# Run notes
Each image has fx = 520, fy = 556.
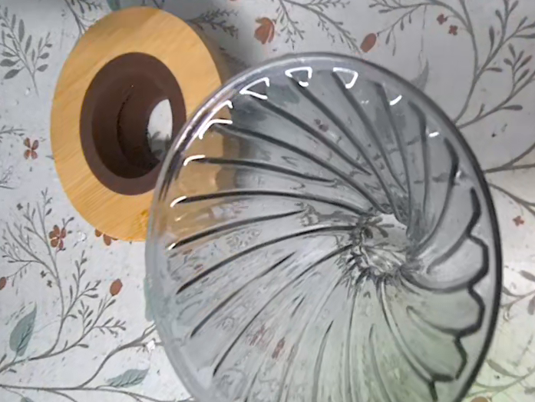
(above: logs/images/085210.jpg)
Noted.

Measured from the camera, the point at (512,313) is 19.2 centimeters away.
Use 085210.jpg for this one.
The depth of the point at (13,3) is 33.2 centimeters.
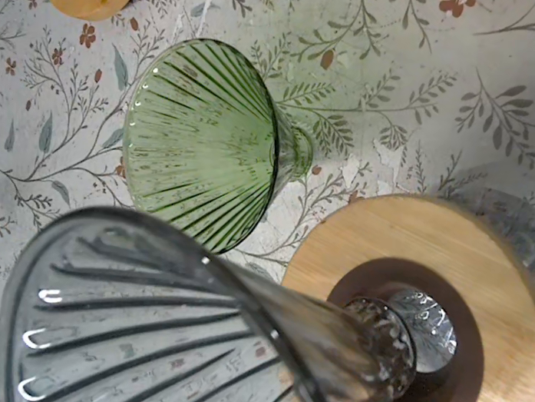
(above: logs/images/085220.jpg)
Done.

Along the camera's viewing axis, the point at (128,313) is 13.4 centimeters out.
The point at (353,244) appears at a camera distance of 17.7 centimeters.
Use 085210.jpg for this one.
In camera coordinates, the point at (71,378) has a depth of 31.3 centimeters.
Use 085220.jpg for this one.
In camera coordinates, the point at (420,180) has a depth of 27.0 centimeters.
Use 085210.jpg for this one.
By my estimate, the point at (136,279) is 29.0 centimeters from the camera.
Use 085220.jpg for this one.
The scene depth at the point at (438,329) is 16.7 centimeters.
